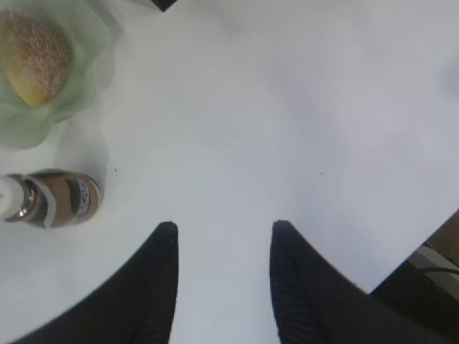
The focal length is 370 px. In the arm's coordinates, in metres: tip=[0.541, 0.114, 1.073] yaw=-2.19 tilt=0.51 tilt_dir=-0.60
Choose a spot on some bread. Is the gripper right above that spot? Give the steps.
Bread: at (31, 51)
Where the gripper would land: (221, 216)
Error right in the image: about -0.196 m
Error up in the image: about 0.166 m
Image right, in the arm's axes = (cos(yaw), sin(yaw)) = (cos(-2.19), sin(-2.19)) = (-0.580, -0.814)
Image up, in the arm's axes = (-sin(yaw), cos(yaw)) = (0.814, -0.580)
Move = error right * image right + error up * image up = -0.196 * (-0.580, -0.814) + 0.166 * (0.814, -0.580) = (0.249, 0.063) m
New position = tip + move = (0.541, 0.114) + (0.249, 0.063) = (0.790, 0.177) m
Distance to move = sqrt(0.249^2 + 0.063^2) = 0.257 m
Lined up (within 0.02 m)? 0.257 >= 0.02, so no
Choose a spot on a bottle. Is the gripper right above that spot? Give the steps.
Bottle: at (51, 198)
Where the gripper would land: (221, 216)
Error right in the image: about -0.142 m
Error up in the image: about 0.017 m
Image right, in the arm's axes = (cos(yaw), sin(yaw)) = (cos(-2.19), sin(-2.19)) = (-0.580, -0.814)
Image up, in the arm's axes = (-sin(yaw), cos(yaw)) = (0.814, -0.580)
Move = error right * image right + error up * image up = -0.142 * (-0.580, -0.814) + 0.017 * (0.814, -0.580) = (0.096, 0.106) m
New position = tip + move = (0.541, 0.114) + (0.096, 0.106) = (0.637, 0.220) m
Distance to move = sqrt(0.096^2 + 0.106^2) = 0.143 m
Lined up (within 0.02 m)? 0.143 >= 0.02, so no
